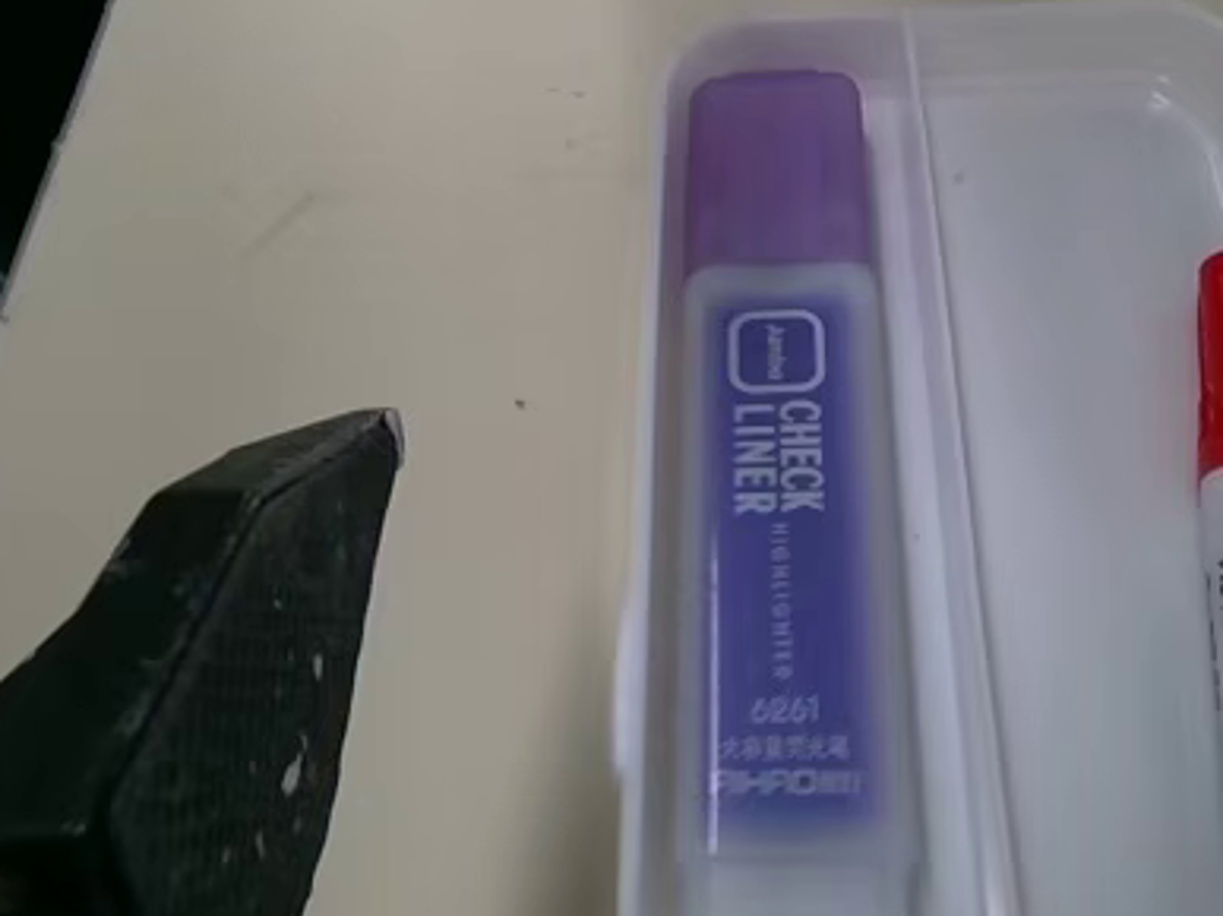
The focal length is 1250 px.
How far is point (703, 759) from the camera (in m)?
0.13
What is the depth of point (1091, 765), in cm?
13.6
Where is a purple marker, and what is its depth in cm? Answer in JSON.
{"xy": [797, 734], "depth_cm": 12.6}
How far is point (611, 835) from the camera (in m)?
0.14
